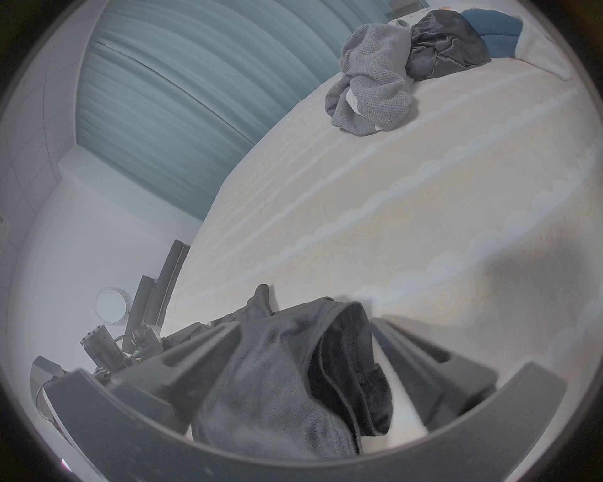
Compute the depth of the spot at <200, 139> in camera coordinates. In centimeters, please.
The spot at <200, 139> sits about 126.3 cm away.
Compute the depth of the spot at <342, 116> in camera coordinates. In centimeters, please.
The spot at <342, 116> sits about 20.2 cm away.
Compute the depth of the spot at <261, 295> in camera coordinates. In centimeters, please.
The spot at <261, 295> sits about 17.3 cm away.
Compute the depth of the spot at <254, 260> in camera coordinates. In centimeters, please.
The spot at <254, 260> sits about 24.2 cm away.
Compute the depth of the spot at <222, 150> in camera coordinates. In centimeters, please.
The spot at <222, 150> sits about 138.3 cm away.
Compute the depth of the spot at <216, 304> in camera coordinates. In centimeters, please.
The spot at <216, 304> sits about 27.2 cm away.
